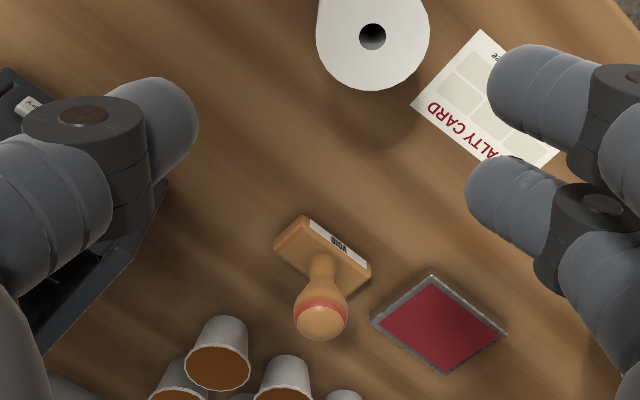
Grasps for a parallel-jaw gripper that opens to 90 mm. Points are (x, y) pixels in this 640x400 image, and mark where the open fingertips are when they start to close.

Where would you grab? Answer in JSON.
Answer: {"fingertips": [[272, 263], [372, 315]]}

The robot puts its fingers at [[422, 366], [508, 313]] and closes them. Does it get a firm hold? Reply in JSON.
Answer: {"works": true}

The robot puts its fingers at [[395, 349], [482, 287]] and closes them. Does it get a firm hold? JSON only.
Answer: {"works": true}

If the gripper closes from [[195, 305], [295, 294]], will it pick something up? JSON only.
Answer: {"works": false, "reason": "slips"}

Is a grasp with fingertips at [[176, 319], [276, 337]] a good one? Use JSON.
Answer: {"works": true}

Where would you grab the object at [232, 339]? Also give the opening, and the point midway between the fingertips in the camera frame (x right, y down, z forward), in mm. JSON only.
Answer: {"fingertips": [[177, 330], [269, 348]], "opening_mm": 67, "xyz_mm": [-69, 101, 421]}

